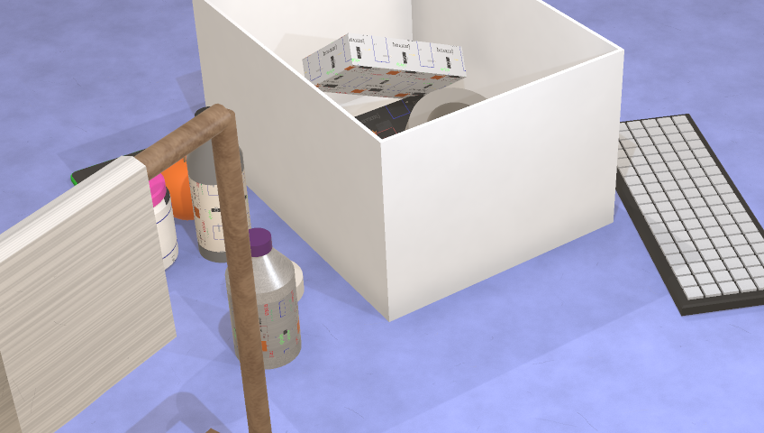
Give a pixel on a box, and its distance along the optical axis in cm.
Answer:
(384, 67), 163.2 cm

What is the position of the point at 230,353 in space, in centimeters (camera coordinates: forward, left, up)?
(147.1, 15.4, -13.8)

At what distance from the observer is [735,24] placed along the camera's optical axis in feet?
6.52

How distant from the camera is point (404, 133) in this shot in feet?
4.54

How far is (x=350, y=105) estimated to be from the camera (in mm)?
1848

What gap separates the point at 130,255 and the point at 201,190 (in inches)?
19.82

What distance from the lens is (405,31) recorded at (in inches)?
72.95

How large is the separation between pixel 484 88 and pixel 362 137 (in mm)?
390

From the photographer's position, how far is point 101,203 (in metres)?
1.00

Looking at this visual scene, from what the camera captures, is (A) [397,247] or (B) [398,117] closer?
(A) [397,247]

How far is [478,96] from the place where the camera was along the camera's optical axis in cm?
165.2

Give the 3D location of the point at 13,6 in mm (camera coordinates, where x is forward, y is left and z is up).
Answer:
(2120, 538, 306)

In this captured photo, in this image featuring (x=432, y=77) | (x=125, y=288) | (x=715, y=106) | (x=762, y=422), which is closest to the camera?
(x=125, y=288)

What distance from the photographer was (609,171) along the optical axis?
5.186ft

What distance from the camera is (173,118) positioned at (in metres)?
1.85

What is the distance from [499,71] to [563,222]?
23.0 centimetres

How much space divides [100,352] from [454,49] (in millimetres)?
780

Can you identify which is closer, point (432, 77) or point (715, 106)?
point (432, 77)
